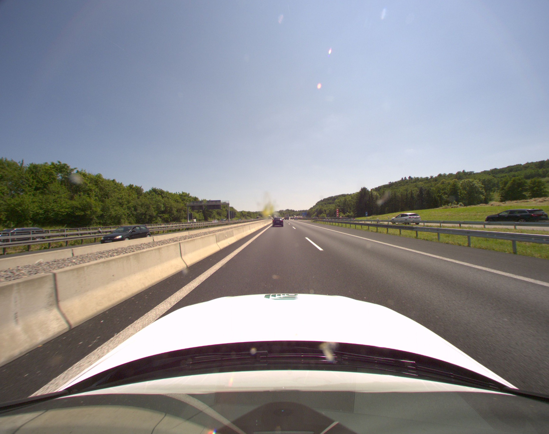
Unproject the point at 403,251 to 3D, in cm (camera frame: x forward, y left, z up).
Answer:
(853, -519, -148)

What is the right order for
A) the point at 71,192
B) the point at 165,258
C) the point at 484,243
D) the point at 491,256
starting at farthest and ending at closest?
the point at 71,192 > the point at 484,243 > the point at 491,256 > the point at 165,258

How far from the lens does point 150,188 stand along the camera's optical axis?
73463mm

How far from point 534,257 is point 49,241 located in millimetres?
28557

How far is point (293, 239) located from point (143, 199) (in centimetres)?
6262

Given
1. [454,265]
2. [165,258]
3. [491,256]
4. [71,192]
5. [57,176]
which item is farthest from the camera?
[71,192]

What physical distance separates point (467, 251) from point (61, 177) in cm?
6138

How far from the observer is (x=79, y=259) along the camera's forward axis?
199 inches

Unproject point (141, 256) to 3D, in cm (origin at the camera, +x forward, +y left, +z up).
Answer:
(466, 311, -92)

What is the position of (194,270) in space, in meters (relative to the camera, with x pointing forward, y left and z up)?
(6.05, 2.46, -1.58)

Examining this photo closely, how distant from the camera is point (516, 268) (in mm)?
5791

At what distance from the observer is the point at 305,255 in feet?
27.1

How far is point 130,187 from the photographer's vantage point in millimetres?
62457

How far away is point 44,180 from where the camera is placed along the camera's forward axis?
36312 mm

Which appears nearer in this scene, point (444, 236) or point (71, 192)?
point (444, 236)

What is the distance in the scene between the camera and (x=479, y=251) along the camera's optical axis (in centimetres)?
829

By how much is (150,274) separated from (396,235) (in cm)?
1684

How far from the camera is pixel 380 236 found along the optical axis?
15309 mm

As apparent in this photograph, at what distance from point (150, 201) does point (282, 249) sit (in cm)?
6445

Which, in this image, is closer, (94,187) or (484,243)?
(484,243)

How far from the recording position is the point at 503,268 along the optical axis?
572 cm

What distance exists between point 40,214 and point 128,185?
2968 centimetres

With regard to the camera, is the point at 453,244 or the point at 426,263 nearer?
the point at 426,263
